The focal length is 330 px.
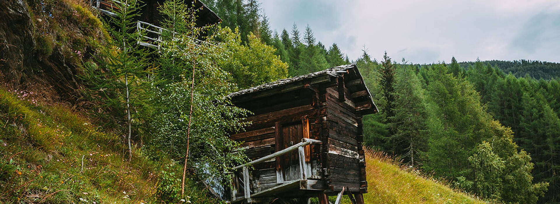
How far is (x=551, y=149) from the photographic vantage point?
149ft

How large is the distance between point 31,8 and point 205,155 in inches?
251

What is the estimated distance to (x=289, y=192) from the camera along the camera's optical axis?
1041cm

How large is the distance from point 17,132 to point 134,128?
3505 mm

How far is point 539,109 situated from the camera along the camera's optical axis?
5197cm

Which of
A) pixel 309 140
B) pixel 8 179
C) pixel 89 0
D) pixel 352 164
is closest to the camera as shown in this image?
pixel 8 179

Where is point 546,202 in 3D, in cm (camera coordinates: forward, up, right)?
(4006, -1209, 3196)

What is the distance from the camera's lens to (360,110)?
1300cm

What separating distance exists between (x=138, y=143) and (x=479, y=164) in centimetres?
2476

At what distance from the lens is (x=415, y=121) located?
29.4 m

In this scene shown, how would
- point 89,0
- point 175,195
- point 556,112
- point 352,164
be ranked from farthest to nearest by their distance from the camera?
point 556,112 → point 89,0 → point 352,164 → point 175,195

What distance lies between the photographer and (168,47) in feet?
29.3

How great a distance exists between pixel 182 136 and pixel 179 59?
117 inches

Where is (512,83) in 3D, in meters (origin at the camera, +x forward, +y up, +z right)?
(59.59, 3.30, 41.45)

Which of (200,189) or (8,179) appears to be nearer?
(8,179)

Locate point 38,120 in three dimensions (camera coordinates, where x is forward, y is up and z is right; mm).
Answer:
(6934, -384, -5010)

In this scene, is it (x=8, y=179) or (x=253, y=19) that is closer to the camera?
(x=8, y=179)

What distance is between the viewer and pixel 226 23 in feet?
120

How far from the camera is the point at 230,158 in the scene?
29.2ft

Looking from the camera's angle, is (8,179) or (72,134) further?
(72,134)

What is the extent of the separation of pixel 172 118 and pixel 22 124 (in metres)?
2.86

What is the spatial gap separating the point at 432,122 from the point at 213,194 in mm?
24437

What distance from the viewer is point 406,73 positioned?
3206 centimetres
